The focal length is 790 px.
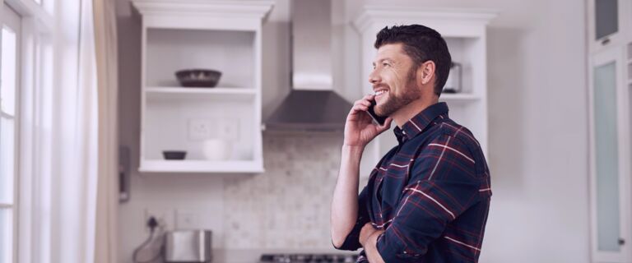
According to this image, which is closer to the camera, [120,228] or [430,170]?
[430,170]

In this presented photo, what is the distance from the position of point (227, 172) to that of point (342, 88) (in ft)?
2.75

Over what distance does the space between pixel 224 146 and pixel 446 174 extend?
2576mm

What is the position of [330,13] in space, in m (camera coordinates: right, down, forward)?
(0.08, -0.63, 4.21)

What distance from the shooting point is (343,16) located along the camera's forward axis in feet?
14.5

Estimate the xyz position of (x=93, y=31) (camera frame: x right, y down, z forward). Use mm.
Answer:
(-922, -414, 3281)

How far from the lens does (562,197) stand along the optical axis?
453 cm

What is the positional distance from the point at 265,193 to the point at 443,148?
2.81m

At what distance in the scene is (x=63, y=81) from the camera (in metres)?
3.15

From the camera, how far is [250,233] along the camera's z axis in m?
4.30

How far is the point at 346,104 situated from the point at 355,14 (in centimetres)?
64

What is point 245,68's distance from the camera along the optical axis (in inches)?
169

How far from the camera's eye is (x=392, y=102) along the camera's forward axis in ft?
5.64

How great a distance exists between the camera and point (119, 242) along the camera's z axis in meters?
4.16

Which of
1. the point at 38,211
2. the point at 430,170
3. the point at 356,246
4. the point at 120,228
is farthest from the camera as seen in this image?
the point at 120,228

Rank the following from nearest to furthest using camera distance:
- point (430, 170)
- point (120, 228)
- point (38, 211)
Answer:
point (430, 170) < point (38, 211) < point (120, 228)

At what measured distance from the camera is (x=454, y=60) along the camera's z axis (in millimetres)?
4422

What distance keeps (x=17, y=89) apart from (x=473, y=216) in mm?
1922

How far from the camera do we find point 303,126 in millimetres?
3953

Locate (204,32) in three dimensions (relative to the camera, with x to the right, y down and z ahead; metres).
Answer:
(-0.60, -0.54, 4.28)

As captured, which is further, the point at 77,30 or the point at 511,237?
the point at 511,237

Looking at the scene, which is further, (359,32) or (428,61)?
(359,32)

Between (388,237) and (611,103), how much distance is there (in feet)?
10.0
